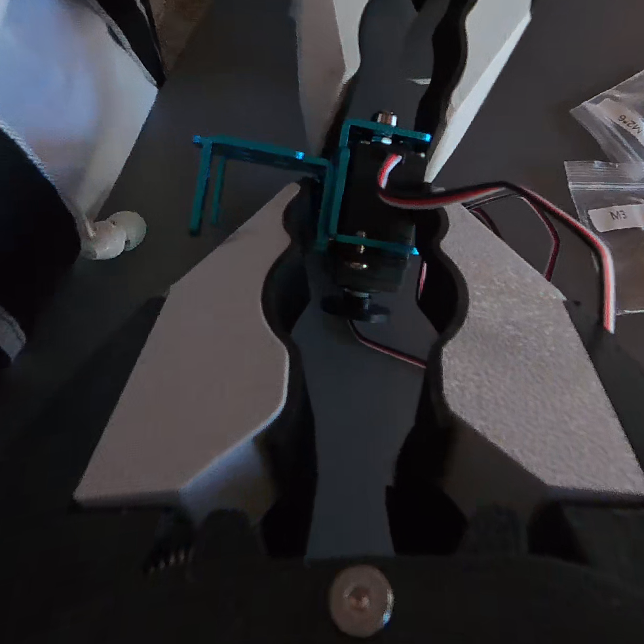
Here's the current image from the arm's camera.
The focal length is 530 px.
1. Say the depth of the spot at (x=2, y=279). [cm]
14.7 centimeters
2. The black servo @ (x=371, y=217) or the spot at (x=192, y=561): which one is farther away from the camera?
the black servo @ (x=371, y=217)
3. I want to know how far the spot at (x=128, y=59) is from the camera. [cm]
18.2 centimeters
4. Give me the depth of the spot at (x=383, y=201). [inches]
5.2 inches
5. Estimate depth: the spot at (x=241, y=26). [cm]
21.7 centimeters
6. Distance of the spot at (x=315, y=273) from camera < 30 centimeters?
yes
